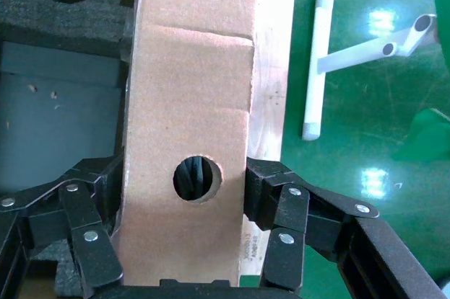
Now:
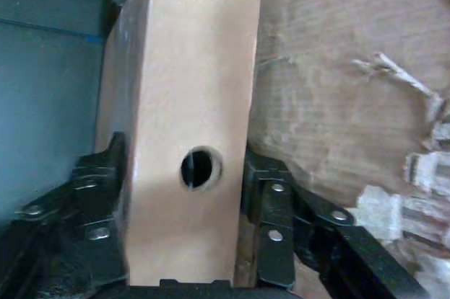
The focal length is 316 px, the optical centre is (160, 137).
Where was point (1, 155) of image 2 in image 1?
[60, 155]
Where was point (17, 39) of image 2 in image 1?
[71, 89]
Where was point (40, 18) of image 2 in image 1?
[84, 77]
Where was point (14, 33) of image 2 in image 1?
[70, 86]
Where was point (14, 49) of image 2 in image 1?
[69, 95]
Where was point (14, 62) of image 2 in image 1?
[69, 102]
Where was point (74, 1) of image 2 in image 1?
[103, 67]
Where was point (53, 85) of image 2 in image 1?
[90, 115]
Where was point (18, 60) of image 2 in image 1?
[71, 101]
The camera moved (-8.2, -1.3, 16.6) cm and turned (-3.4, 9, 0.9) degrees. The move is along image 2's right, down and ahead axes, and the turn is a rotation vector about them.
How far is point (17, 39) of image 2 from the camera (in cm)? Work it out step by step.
In image 1: (71, 89)
Lens distortion: small
Without the rotation = (71, 89) rotated by (3.4, -9, -0.9) degrees = (12, 68)
Disparity in y = 68 - 39 = 29 px
Pixels from centre = 68 - 137 = -69 px
Depth = (focal length × move down - pixels from centre × move ahead) / disparity = (316 × (-1.3) - (-69) × 16.6) / 29 = (-410.8 - (-1145.4)) / 29 = 734.6 / 29 = 25.3 cm
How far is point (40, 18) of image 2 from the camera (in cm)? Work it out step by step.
In image 1: (84, 77)
Lens distortion: small
Without the rotation = (84, 77) rotated by (3.4, -9, -0.9) degrees = (26, 55)
Disparity in y = 55 - 18 = 37 px
Pixels from centre = 55 - 137 = -82 px
Depth = (focal length × move down - pixels from centre × move ahead) / disparity = (316 × (-1.3) - (-82) × 16.6) / 37 = (-410.8 - (-1361.2)) / 37 = 950.4 / 37 = 25.7 cm
